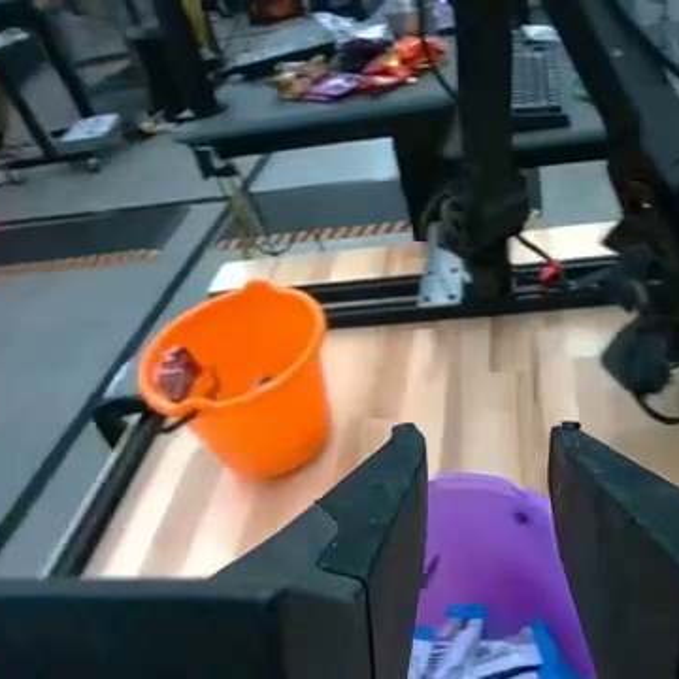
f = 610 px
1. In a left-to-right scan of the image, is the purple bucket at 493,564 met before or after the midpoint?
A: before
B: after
B
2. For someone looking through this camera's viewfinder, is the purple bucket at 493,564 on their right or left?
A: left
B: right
B
